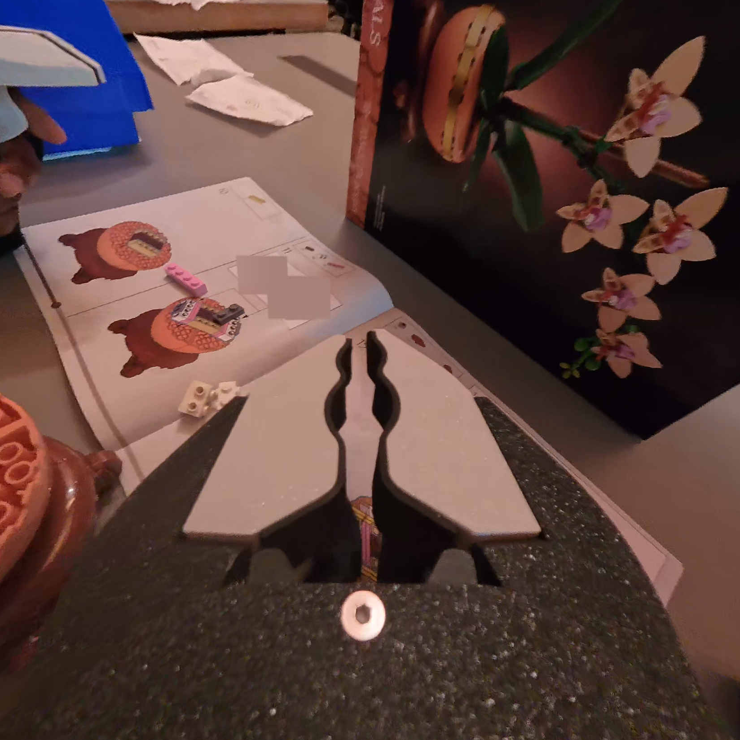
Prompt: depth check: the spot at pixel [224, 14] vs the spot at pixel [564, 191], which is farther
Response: the spot at pixel [224, 14]

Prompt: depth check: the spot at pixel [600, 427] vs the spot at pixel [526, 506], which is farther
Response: the spot at pixel [600, 427]

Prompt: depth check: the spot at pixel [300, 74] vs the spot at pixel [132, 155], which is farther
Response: the spot at pixel [300, 74]

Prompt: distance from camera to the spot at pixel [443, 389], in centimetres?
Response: roughly 9.8 centimeters

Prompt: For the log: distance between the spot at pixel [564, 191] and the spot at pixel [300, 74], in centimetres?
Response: roughly 49.9 centimeters

